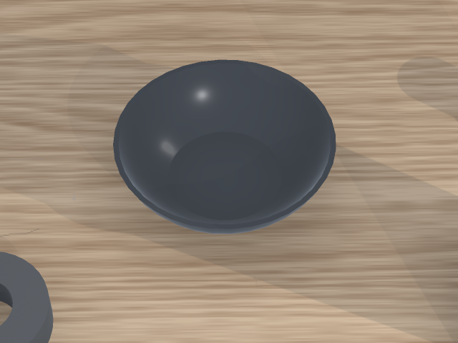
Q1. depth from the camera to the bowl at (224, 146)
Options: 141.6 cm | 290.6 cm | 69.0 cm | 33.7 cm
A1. 69.0 cm

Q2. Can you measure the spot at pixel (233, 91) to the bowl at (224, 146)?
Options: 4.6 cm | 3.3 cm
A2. 3.3 cm

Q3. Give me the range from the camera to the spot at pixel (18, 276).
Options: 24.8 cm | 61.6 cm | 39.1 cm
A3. 61.6 cm

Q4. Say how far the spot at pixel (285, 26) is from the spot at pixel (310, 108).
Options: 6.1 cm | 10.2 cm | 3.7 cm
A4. 10.2 cm

